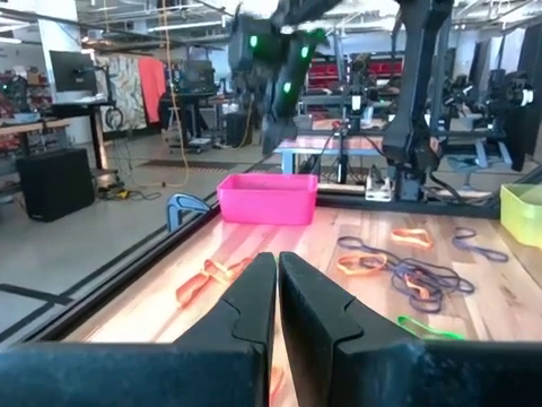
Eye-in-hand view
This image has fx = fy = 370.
Between the spot at column 329, row 294 and the spot at column 37, row 214, the nearer to the camera turns out to be the spot at column 329, row 294.
The photo places the spot at column 54, row 171 at a depth of 10 ft.
The camera sees the spot at column 470, row 147 at a depth of 8 ft.
